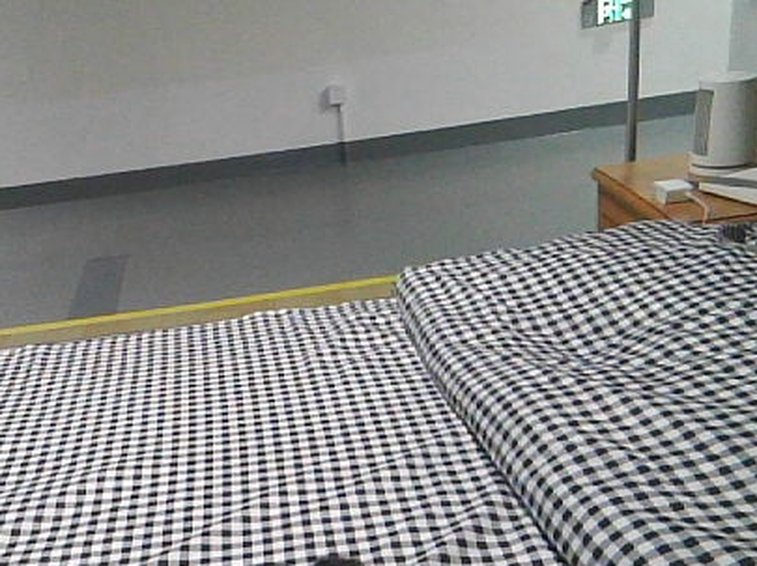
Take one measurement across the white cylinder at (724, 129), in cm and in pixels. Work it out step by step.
Actual size ~ 18.3 cm
Opposite edges: (722, 168), (727, 72)
Apparent size = sqrt((727 - 722)**2 + (168 - 72)**2) = 96 px
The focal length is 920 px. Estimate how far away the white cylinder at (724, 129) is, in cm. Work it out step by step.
Distance = focal length * actual size / apparent size = 920 * 18.3 / 96 = 175.4 cm
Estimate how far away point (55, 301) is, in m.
3.359
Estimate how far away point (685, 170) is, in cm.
193.3
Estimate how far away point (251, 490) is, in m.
1.023
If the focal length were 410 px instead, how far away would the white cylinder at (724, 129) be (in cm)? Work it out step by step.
Distance = focal length * actual size / apparent size = 410 * 18.3 / 96 = 78.2 cm
